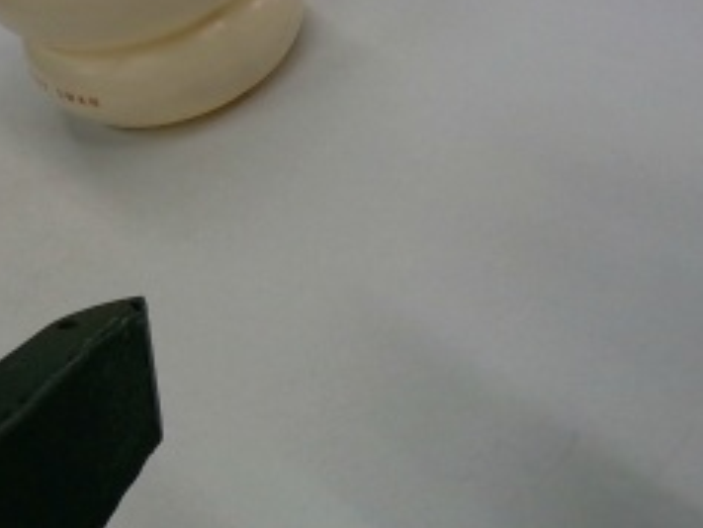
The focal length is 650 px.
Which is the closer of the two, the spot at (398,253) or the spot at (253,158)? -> The spot at (398,253).
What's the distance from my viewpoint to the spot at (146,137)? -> Roughly 235 mm.
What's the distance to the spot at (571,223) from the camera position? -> Roughly 175 mm.
